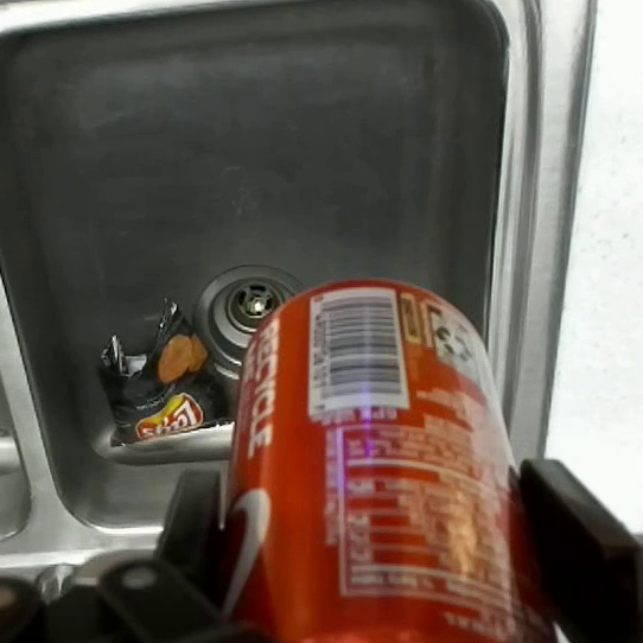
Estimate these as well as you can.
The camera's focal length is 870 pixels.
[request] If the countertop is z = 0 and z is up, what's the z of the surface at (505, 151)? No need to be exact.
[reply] Its height is 0 millimeters.
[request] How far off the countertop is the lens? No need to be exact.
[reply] It's 584 millimeters up.
